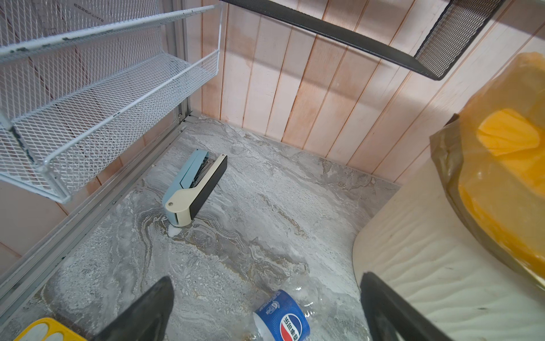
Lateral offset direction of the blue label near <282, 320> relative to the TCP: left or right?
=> right
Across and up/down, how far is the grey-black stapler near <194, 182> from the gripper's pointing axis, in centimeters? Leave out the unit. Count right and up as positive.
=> (-12.3, -7.2)
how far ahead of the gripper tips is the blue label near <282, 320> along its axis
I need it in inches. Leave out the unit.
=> 2.5
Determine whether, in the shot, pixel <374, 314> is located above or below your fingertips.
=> below
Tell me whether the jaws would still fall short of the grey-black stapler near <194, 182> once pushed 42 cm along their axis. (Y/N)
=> N
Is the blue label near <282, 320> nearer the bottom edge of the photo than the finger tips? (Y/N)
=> Y
